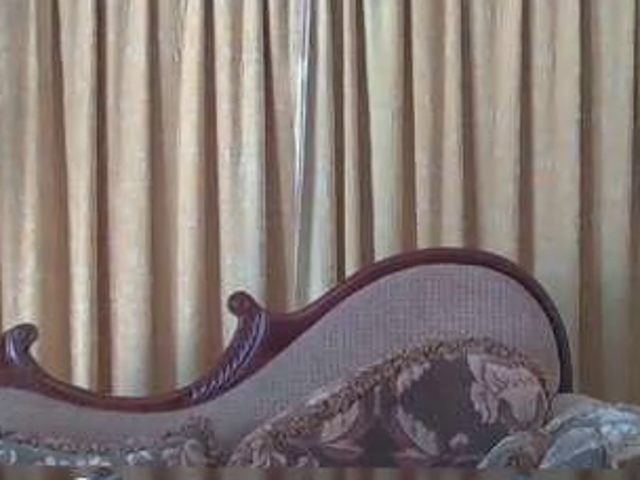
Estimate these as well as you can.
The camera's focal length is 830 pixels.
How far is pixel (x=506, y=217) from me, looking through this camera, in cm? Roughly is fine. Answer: Pixel (x=506, y=217) lies at roughly 263 cm from the camera.
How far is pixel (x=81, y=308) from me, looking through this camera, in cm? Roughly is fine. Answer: Pixel (x=81, y=308) lies at roughly 256 cm from the camera.
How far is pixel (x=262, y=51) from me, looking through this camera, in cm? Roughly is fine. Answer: Pixel (x=262, y=51) lies at roughly 260 cm from the camera.
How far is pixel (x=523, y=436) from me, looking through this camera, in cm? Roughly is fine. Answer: Pixel (x=523, y=436) lies at roughly 158 cm from the camera.
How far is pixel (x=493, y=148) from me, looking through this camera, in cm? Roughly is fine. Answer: Pixel (x=493, y=148) lies at roughly 265 cm from the camera.
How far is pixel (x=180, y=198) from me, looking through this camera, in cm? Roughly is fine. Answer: Pixel (x=180, y=198) lies at roughly 258 cm from the camera.
